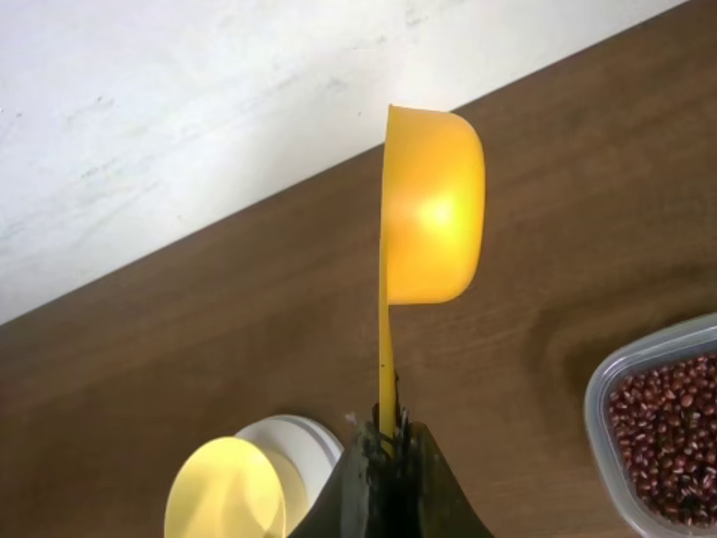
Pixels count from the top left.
Question: Which is the closer of the two, the spot at pixel (21, 105) or the spot at pixel (520, 462)?
Answer: the spot at pixel (520, 462)

Question: Which is the closer of the two, the spot at pixel (514, 398) or the spot at pixel (39, 233)?
Answer: the spot at pixel (514, 398)

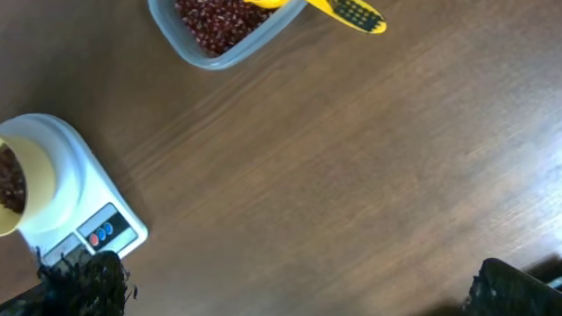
Question: Which is the closer of the two, the spot at pixel (507, 299) or the spot at pixel (421, 173)?
Answer: the spot at pixel (507, 299)

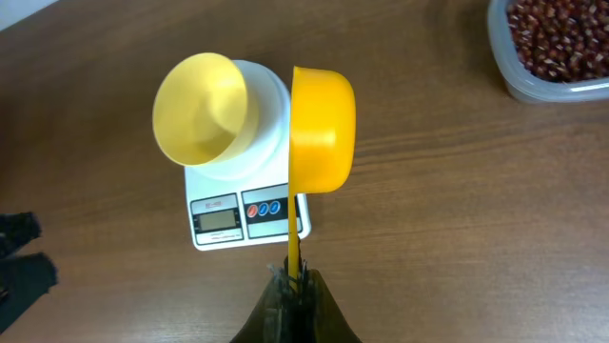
Question: Which is the closer of the two, the spot at pixel (401, 212) or the spot at pixel (91, 316)?
Answer: the spot at pixel (401, 212)

